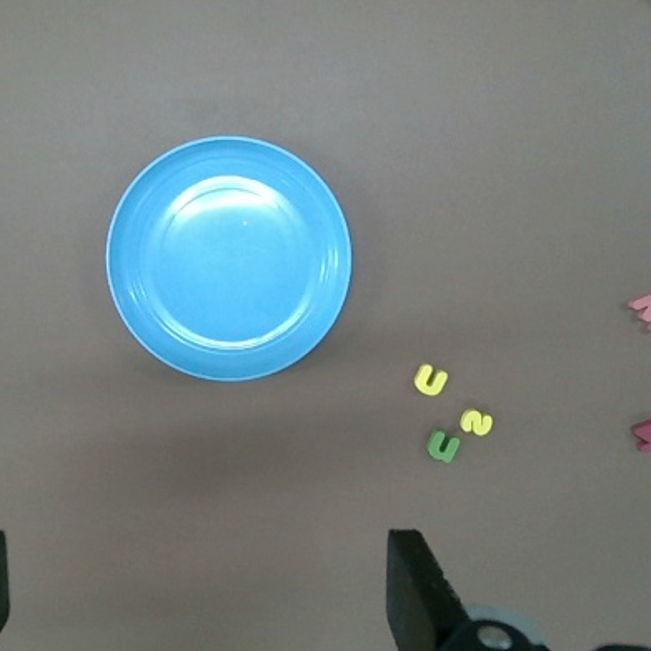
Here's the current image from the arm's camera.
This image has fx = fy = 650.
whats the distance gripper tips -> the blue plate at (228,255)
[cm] 38.8 cm
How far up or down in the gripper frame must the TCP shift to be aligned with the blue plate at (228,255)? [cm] 6.6 cm up
